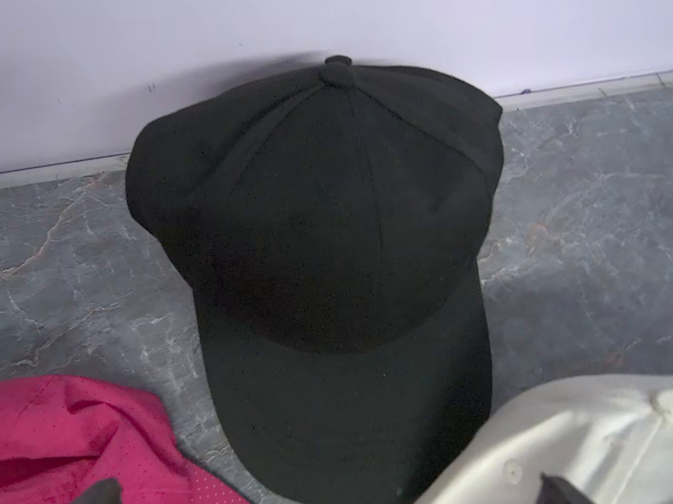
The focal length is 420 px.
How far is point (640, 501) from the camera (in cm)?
15.5
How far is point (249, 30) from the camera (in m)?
0.288
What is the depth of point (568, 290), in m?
0.304
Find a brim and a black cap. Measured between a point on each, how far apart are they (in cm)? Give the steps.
Brim: at (345, 430), depth: about 23.8 cm
Black cap: at (312, 189), depth: about 18.6 cm
Difference across the image: about 12.0 cm
Depth difference = 23.8 - 18.6 = 5.2 cm
Total distance = sqrt(difference across the image^2 + depth difference^2) = sqrt(12.0^2 + 5.2^2) = 13.1 cm
